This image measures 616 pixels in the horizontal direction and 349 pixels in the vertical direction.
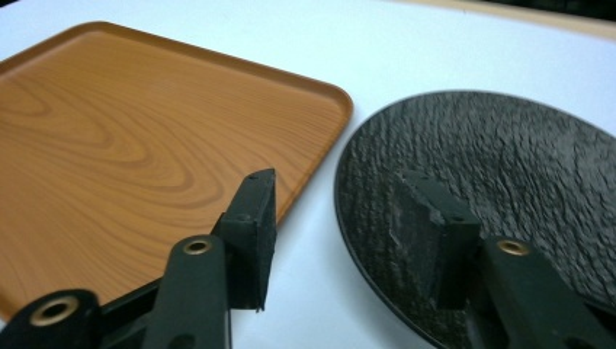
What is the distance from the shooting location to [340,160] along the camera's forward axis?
8.58 inches

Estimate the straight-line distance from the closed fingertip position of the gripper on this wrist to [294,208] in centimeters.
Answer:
11.3

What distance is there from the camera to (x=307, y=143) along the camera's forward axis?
25.8cm

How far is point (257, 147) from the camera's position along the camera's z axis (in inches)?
10.10

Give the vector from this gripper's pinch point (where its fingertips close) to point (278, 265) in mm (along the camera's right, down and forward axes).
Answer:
(-27, 51, 85)

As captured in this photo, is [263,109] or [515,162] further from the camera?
[263,109]

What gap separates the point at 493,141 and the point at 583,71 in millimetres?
169

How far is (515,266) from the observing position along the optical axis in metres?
0.061

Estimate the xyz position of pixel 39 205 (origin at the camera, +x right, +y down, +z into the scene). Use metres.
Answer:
(-0.197, 0.023, 0.231)

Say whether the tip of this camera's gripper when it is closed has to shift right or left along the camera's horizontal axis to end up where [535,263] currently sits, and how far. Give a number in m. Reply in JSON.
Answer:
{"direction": "right", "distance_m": 0.036}

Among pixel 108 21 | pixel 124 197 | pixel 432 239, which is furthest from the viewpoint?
pixel 108 21

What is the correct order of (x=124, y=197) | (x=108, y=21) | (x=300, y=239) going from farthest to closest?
1. (x=108, y=21)
2. (x=124, y=197)
3. (x=300, y=239)

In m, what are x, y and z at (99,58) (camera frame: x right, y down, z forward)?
(-0.239, -0.132, 0.359)

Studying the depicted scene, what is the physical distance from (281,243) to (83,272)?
12.5 centimetres

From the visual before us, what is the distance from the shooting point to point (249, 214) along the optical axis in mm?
76

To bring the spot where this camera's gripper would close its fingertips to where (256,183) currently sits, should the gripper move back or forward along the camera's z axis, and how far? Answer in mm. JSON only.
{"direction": "back", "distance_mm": 19}

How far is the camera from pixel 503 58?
330 mm

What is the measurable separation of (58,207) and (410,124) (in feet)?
0.889

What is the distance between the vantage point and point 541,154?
0.749 feet

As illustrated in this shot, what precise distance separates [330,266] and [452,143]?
133mm

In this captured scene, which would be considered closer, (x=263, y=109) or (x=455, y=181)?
(x=455, y=181)

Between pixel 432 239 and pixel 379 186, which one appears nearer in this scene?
pixel 432 239

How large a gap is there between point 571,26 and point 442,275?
1.454ft

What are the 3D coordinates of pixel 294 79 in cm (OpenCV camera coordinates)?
(-1.3, -9.1, 30.3)

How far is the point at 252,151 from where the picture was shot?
254 mm

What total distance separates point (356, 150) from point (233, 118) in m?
0.120

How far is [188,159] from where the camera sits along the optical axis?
0.252 metres
